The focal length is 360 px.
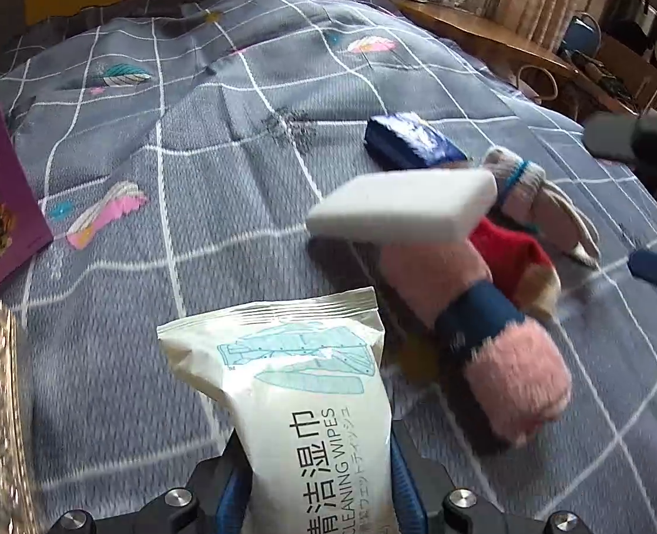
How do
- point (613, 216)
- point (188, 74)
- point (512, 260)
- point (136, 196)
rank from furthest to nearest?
point (188, 74) → point (613, 216) → point (136, 196) → point (512, 260)

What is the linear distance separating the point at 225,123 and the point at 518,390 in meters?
0.288

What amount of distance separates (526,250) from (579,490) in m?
0.137

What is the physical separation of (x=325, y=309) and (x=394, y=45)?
42.8 centimetres

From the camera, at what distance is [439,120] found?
1.122ft

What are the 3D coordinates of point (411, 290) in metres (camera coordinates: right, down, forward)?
(0.040, 0.011, 0.174)

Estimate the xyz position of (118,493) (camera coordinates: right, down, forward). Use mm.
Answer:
(-89, 90, 110)

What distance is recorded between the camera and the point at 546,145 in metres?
0.370

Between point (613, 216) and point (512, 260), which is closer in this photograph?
point (512, 260)

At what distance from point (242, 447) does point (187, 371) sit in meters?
0.027

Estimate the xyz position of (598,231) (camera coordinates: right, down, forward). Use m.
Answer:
(0.264, -0.049, 0.284)

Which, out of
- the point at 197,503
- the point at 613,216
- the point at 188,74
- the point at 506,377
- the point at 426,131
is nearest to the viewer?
the point at 197,503

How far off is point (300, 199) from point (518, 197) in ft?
0.504

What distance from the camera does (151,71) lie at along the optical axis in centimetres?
39.8

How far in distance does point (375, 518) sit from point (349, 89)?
353 millimetres

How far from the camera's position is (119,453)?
121mm

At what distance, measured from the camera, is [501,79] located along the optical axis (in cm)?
66.2

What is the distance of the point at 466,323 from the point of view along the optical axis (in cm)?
15.6

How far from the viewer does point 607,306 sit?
0.724 ft

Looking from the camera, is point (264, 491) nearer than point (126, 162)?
Yes

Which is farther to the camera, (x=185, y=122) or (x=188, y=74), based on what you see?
(x=188, y=74)

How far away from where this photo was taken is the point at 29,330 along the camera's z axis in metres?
0.149

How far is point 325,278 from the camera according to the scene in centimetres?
19.8
